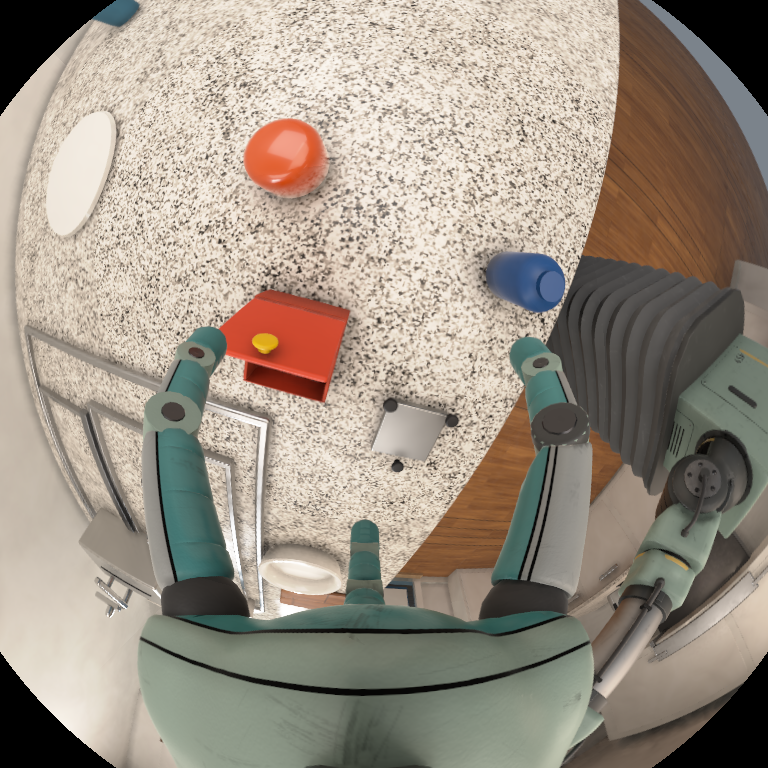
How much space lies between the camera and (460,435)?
0.47m

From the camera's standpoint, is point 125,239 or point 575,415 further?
point 125,239

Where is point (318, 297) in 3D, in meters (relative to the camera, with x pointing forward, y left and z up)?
(0.360, 0.088, 0.116)

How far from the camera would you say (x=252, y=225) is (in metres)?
0.31

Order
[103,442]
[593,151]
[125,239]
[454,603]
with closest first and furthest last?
[593,151] < [125,239] < [103,442] < [454,603]

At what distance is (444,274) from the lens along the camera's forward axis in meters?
0.35

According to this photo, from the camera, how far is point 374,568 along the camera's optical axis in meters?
0.13

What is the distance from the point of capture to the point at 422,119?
0.830 ft

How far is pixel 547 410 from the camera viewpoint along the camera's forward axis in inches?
2.90

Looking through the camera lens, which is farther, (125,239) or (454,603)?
(454,603)

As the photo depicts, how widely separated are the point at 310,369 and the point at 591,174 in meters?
0.51

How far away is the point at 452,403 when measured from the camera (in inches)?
17.40

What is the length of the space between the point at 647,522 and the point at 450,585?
2.05 meters

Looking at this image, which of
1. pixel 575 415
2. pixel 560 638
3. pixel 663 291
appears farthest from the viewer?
pixel 663 291

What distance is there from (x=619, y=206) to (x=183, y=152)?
1985 millimetres

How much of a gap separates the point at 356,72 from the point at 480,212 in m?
0.28

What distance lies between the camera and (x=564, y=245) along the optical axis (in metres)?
0.33

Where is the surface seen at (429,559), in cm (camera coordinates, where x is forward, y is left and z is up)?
(229.6, -43.1, -166.3)

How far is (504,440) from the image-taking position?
167.4cm

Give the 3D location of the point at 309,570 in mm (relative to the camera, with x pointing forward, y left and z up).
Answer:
(661, 211, -529)

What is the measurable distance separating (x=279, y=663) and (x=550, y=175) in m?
0.50

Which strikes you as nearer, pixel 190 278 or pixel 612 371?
pixel 190 278

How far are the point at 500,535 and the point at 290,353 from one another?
2.69m
